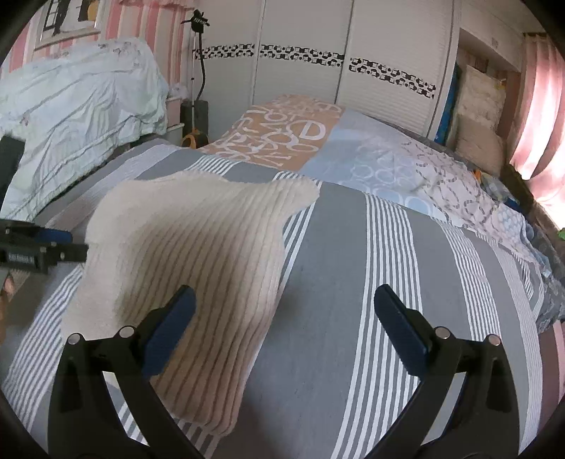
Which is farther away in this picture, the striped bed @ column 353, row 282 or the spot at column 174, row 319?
The striped bed @ column 353, row 282

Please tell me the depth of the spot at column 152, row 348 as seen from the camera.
2.5 inches

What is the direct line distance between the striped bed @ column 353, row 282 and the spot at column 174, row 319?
7.9 inches

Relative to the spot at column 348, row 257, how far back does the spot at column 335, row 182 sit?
19.7 inches

